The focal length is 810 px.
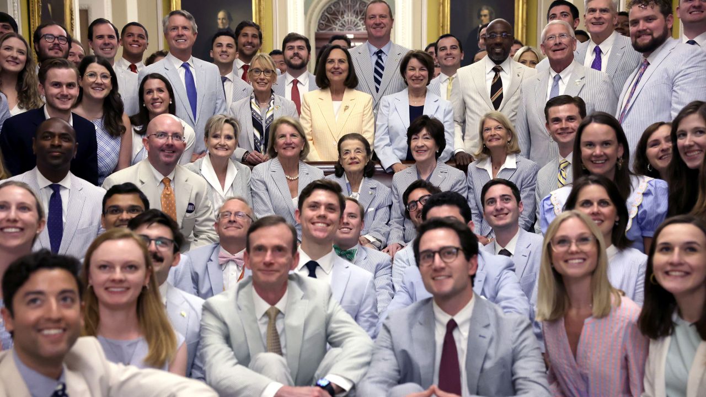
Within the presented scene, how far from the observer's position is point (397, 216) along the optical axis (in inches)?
215

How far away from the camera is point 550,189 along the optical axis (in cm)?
514

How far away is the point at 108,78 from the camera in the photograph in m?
5.44

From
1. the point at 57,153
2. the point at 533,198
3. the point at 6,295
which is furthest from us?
the point at 533,198

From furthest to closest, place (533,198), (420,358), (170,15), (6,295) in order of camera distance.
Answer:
(170,15) → (533,198) → (420,358) → (6,295)

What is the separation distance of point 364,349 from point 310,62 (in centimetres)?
1056

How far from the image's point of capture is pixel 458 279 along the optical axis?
10.6 ft

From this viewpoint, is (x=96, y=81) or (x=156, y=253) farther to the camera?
(x=96, y=81)

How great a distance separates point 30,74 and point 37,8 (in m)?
5.88

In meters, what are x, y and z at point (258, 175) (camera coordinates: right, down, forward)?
(-0.64, -0.16, 5.49)

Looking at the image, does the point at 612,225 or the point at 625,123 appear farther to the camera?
the point at 625,123

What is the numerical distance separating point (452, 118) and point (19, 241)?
3.40m

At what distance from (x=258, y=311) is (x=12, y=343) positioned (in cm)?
101

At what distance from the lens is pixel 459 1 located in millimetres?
13039

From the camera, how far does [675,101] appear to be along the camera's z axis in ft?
16.1

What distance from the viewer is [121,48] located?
12734 mm

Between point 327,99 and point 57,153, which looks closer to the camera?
point 57,153

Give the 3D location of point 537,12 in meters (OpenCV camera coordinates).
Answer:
(2.90, -2.93, 12.69)

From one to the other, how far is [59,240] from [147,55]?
8386 mm

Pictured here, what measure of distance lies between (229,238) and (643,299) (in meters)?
2.21

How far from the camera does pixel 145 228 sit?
3715 millimetres

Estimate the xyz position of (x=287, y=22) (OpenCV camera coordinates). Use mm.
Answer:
(-1105, -2953, 13523)

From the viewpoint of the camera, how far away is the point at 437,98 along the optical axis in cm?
610
